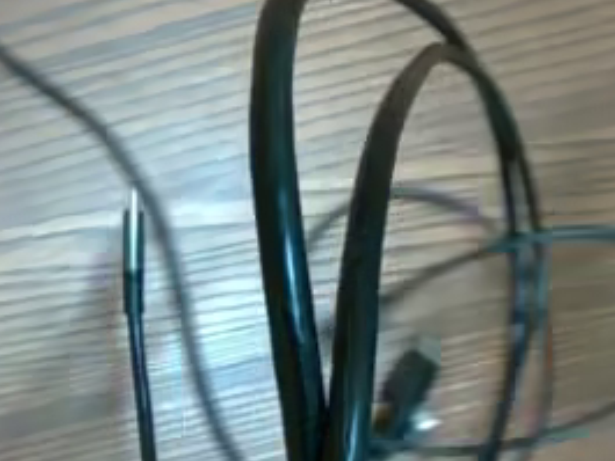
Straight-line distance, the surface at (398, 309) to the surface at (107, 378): 5 in.
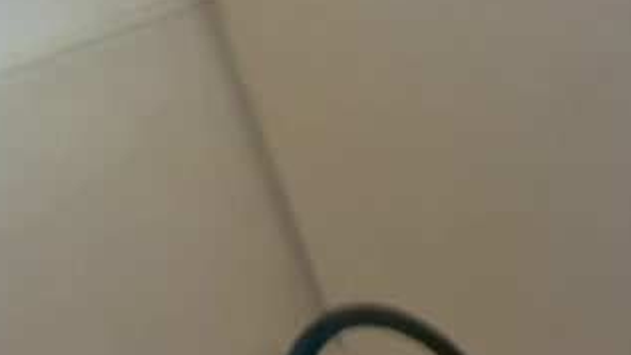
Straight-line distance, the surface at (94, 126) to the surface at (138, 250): 8 in.
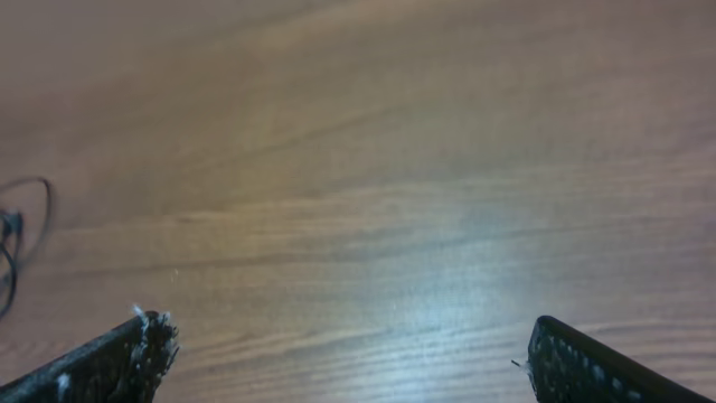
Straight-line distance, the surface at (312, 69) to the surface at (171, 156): 10 in.
